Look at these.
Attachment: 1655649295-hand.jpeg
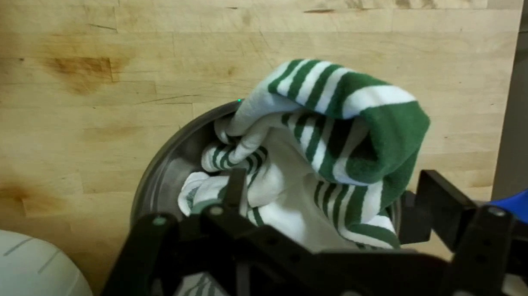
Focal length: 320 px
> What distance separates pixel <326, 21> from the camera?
32.9 cm.
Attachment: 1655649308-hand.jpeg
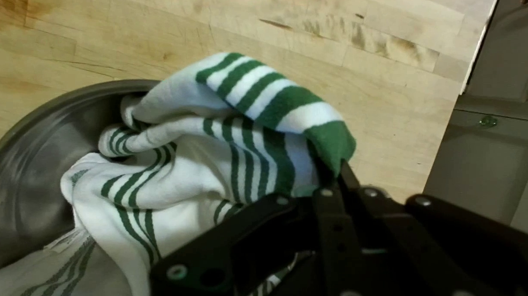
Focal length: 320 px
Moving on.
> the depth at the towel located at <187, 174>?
20.3 cm.
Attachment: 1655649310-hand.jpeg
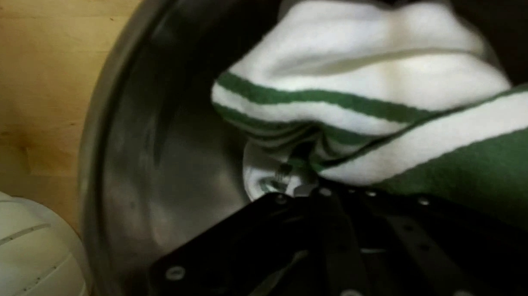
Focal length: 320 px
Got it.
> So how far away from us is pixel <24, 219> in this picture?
19.9 cm.
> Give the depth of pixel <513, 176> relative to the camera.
9.6 cm.
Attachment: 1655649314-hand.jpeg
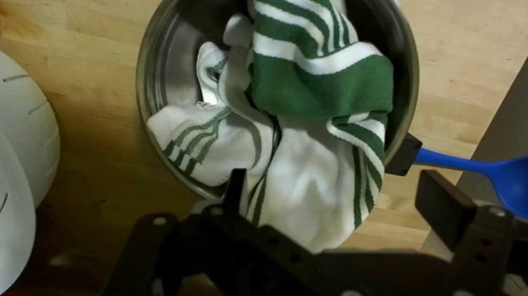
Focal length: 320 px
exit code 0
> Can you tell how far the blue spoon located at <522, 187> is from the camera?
40.6 cm.
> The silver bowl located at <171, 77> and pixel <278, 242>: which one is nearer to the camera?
Pixel <278, 242>.
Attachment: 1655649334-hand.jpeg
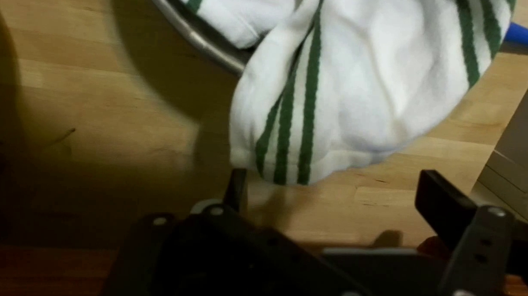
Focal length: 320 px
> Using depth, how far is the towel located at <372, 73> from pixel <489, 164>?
86.4 cm.
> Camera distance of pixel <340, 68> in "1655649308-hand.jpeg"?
33.8 cm.
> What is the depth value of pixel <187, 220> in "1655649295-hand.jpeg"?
11.9 cm.
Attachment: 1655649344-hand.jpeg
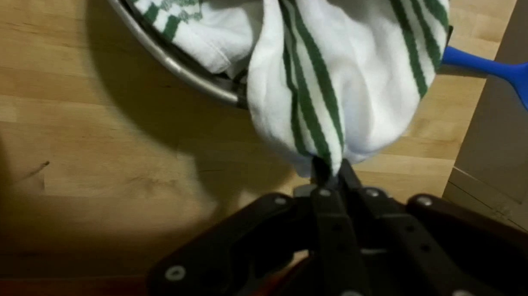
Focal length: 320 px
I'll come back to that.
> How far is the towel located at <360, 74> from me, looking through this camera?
18.5 cm.
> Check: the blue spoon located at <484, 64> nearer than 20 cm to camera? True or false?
False.
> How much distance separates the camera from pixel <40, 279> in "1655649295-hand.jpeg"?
25.8 cm.
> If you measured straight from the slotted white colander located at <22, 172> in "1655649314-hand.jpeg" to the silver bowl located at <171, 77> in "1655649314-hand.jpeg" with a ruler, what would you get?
13.2 cm.
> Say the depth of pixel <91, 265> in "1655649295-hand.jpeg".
36.4 cm.
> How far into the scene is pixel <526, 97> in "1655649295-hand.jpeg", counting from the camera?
75.1 cm.
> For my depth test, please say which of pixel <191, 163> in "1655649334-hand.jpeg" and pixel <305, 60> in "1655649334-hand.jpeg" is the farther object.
Pixel <191, 163> in "1655649334-hand.jpeg".
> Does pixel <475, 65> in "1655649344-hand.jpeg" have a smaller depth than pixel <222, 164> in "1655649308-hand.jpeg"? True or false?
False.
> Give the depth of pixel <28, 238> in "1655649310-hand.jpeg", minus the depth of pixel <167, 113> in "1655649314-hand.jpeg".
-6.1 cm.
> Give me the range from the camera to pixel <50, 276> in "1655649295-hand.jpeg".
26.9 cm.
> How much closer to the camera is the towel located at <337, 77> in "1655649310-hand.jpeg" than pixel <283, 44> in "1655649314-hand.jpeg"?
11.4 cm.
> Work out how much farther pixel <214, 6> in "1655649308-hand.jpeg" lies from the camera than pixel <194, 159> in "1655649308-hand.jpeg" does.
10.2 cm.
